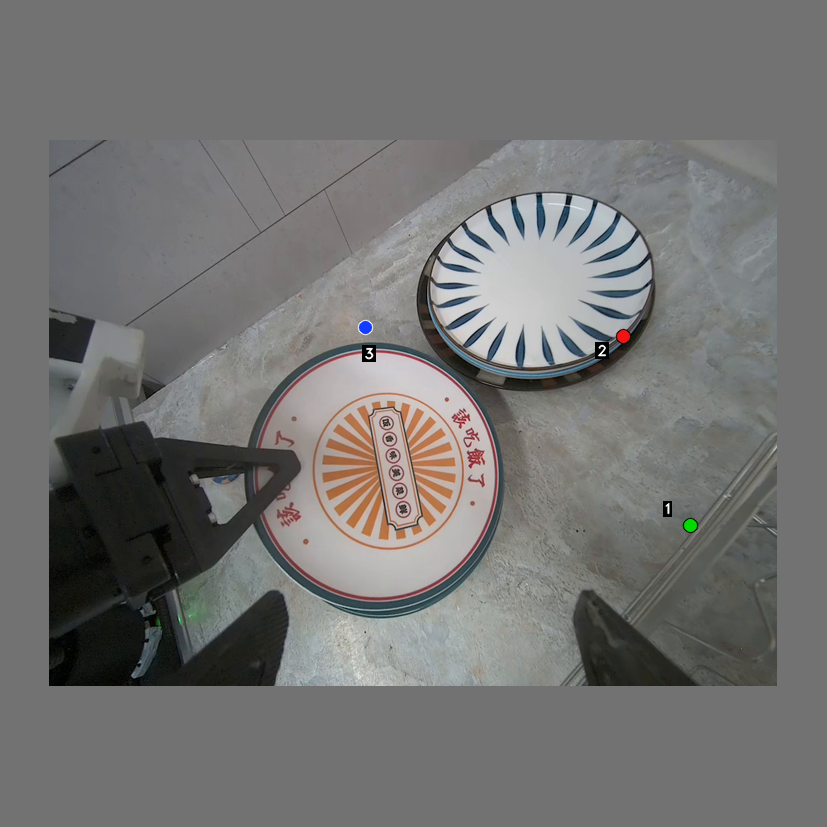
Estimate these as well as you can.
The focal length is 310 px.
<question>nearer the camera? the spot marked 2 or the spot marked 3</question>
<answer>the spot marked 2</answer>
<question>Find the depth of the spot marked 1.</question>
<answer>about 22.4cm</answer>
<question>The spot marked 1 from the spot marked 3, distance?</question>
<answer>about 35.8cm</answer>
